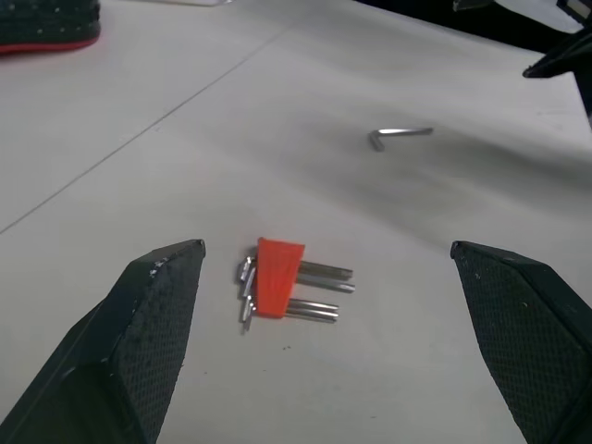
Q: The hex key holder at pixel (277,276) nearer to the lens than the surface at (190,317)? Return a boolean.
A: False
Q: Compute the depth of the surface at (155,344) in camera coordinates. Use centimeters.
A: About 6.9 cm.
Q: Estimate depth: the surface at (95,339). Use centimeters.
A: About 5.8 cm.
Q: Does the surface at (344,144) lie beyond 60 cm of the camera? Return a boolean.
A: False
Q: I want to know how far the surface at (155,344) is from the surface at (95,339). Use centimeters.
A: About 1.3 cm.
